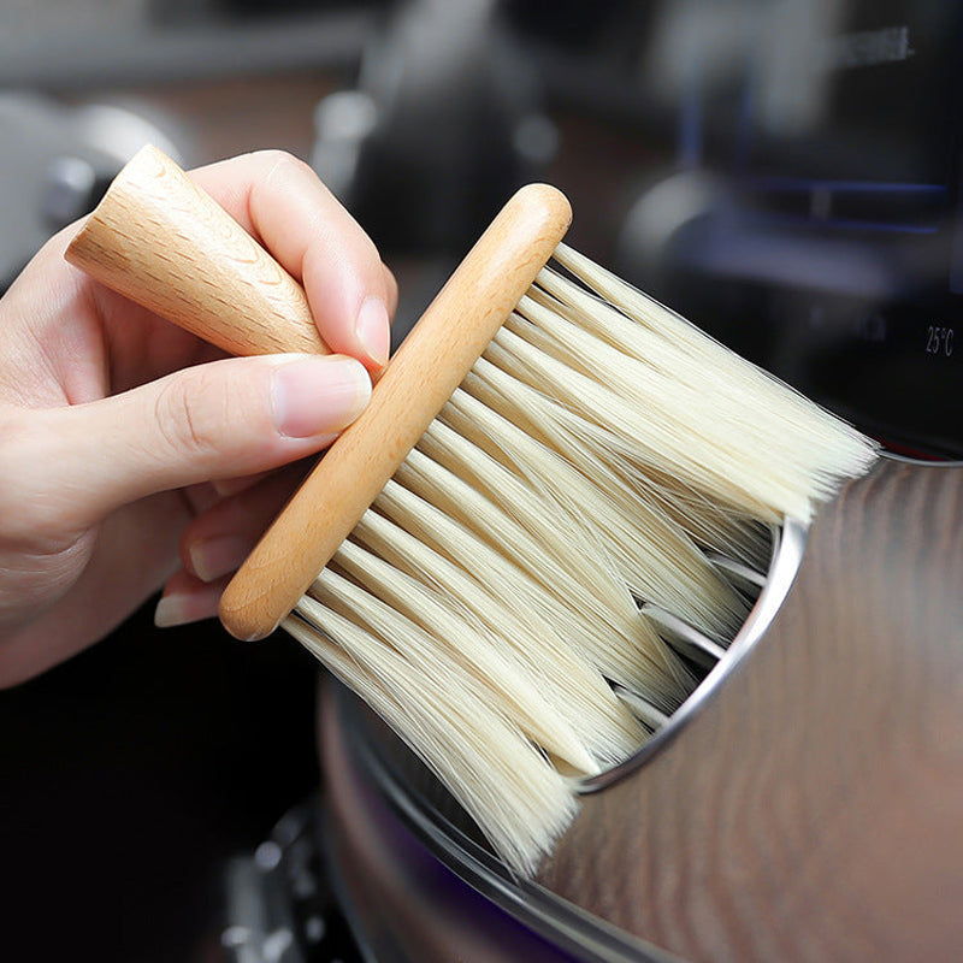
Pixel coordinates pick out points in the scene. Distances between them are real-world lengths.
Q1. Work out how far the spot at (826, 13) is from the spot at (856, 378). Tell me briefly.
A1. Around 86 mm.

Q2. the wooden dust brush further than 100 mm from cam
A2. Yes.

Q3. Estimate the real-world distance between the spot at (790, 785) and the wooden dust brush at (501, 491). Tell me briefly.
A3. Just about 89 mm.

